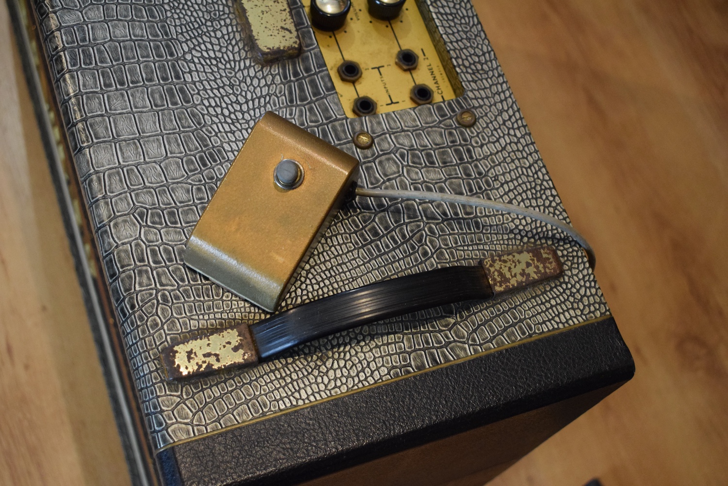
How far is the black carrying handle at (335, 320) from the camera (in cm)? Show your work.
Edges: (164, 365), (557, 254)
True span ≈ 21.1 cm
Span in pixels = sqrt((557 - 164)^2 + (365 - 254)^2) = 408 px
Focal length ≈ 1030 px
Depth = focal length * true span / span in pixels = 1030 * 21.1 / 408 = 53.3 cm
